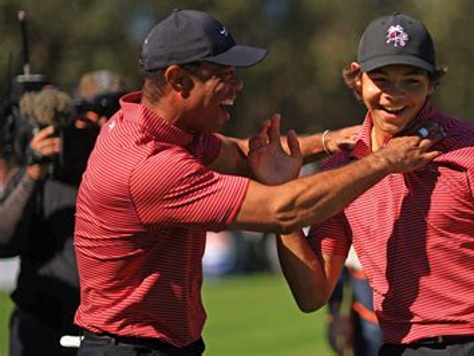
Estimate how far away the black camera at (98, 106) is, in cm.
1427.3
